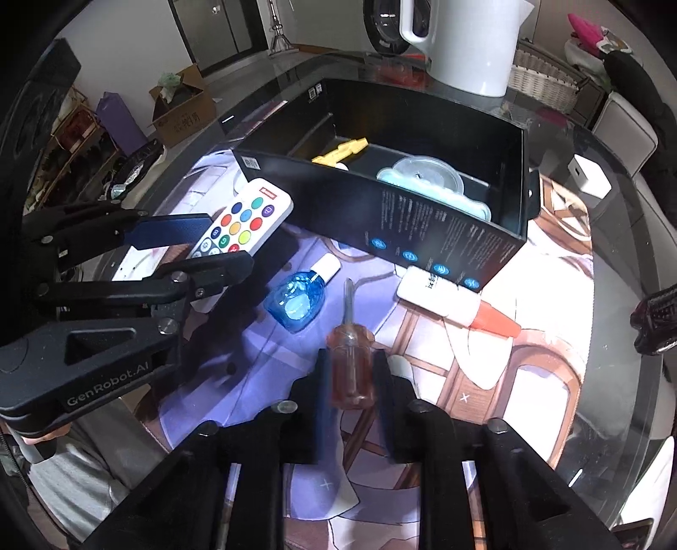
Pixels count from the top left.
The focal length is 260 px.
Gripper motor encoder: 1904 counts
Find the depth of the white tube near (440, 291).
147 mm

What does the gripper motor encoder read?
1904 counts

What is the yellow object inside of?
The yellow object is inside the open black box.

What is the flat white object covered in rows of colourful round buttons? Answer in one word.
Remote

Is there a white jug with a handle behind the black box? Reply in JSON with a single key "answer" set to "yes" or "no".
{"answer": "yes"}

